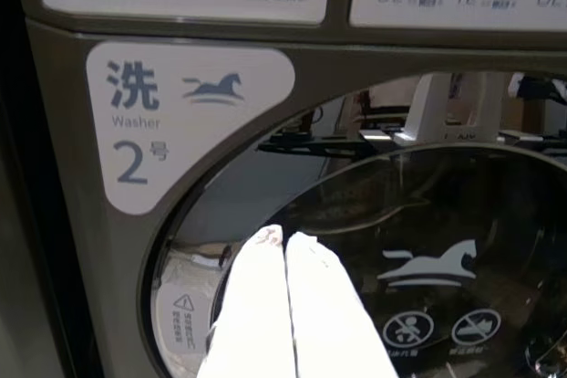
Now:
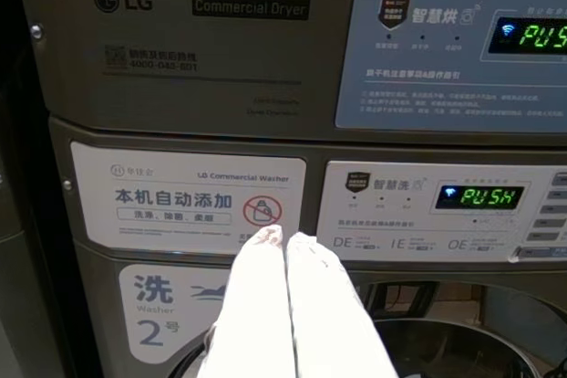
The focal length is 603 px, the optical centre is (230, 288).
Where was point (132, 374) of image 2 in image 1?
[108, 232]
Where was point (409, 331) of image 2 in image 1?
[465, 164]
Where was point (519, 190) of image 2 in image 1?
out of view
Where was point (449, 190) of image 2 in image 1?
out of view
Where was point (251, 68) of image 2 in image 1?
out of view
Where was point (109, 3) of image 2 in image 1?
out of view
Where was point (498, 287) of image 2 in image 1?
out of view
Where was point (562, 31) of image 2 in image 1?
out of view
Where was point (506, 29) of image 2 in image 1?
out of view
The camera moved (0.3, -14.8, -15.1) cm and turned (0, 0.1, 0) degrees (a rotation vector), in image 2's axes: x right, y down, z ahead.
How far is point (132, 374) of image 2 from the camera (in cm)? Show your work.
Match in image 1: (108, 232)
Lens distortion: small
With the camera's turn undone = (108, 232) rotated by (0, -0.1, 0) degrees = (107, 232)
Parallax in y = 232 − 374 = -142 px
Pixels from centre = 232 − 288 = -56 px
Depth = (focal length × move down − pixels from centre × move ahead) / parallax = (603 × (-14.8) − (-56) × (-15.1)) / (-142) = (-8924.4 − 845.6) / (-142) = -9770 / (-142) = 68.8 cm
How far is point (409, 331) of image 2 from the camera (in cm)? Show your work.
Match in image 1: (465, 164)
Lens distortion: small
With the camera's turn undone = (465, 164) rotated by (0, -0.1, 0) degrees = (464, 164)
Parallax in y = 164 − 331 = -167 px
Pixels from centre = 164 − 288 = -124 px
Depth = (focal length × move down − pixels from centre × move ahead) / parallax = (603 × (-14.8) − (-124) × (-15.1)) / (-167) = (-8924.4 − 1872.4) / (-167) = -10796.8 / (-167) = 64.7 cm
